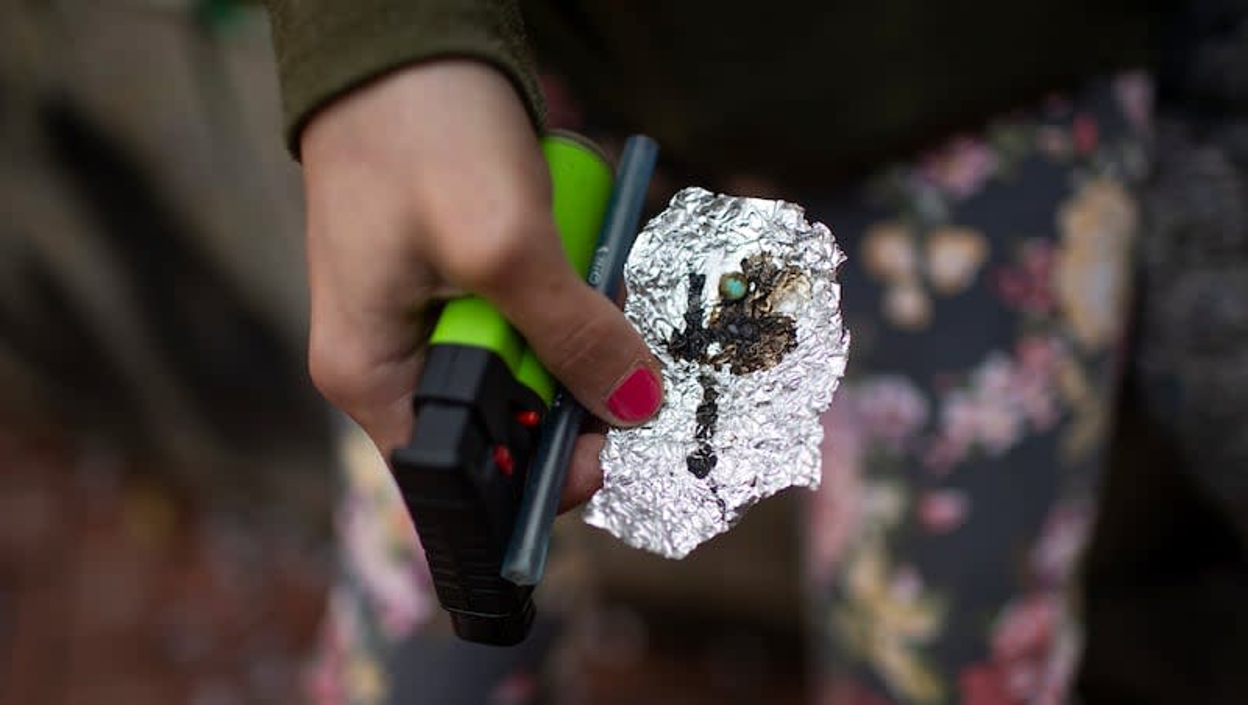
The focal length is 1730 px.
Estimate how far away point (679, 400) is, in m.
0.422
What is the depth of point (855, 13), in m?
0.546
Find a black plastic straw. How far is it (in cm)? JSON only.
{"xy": [565, 406], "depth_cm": 41.5}
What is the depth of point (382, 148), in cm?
38.2
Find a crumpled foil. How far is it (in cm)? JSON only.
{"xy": [723, 367], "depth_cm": 42.2}
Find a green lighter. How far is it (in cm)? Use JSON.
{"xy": [490, 423], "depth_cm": 38.8}
